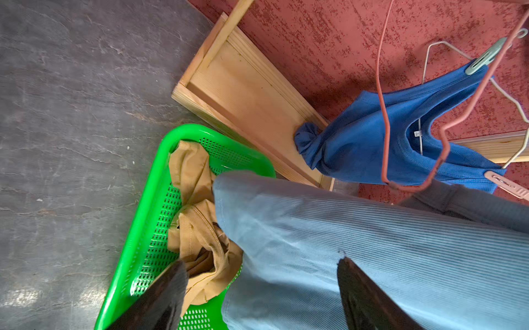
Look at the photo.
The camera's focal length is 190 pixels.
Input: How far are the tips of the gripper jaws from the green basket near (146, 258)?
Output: Approx. 383 mm
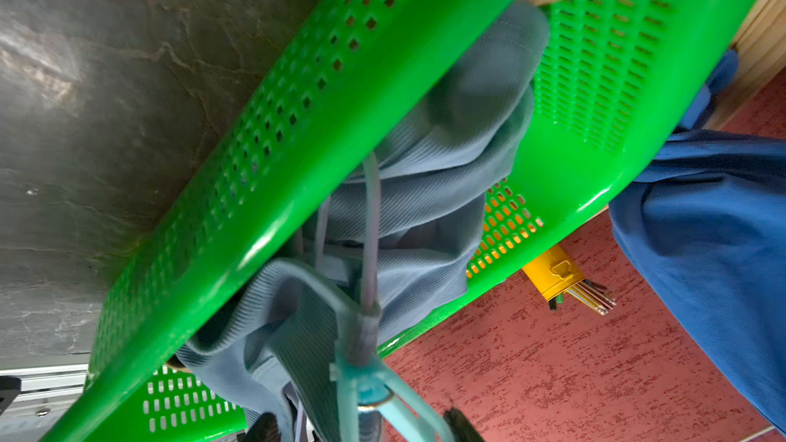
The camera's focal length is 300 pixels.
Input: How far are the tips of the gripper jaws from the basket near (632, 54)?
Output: Approx. 182 mm
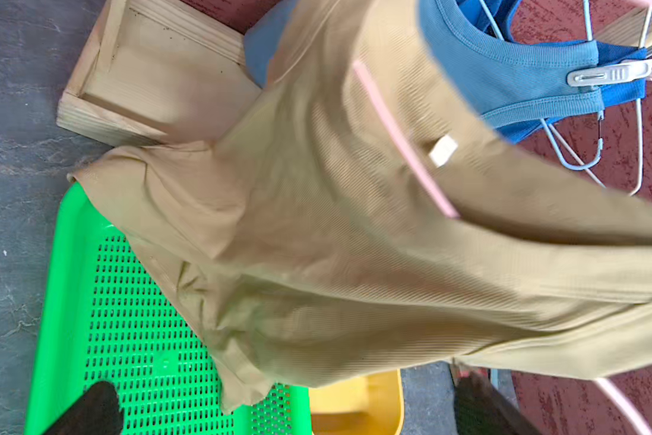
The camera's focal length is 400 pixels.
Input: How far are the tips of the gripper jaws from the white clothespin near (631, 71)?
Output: Approx. 403 mm
